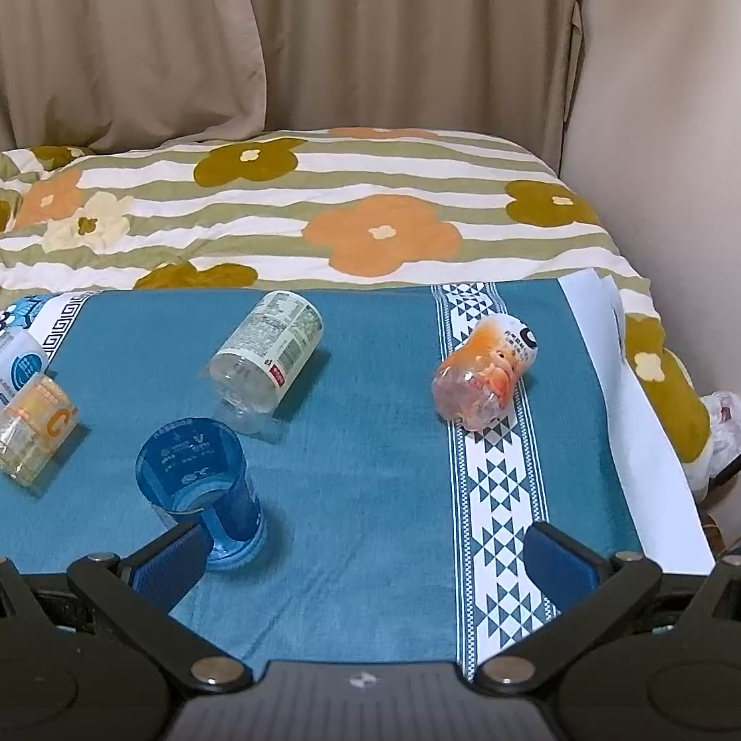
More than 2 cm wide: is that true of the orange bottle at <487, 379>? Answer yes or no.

yes

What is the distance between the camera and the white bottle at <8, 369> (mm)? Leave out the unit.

370

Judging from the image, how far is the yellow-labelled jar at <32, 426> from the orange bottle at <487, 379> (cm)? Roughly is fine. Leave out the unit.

35

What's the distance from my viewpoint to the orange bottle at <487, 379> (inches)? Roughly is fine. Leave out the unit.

14

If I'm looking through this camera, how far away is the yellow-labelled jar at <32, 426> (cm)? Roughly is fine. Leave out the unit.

33

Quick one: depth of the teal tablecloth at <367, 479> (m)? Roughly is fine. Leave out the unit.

0.36

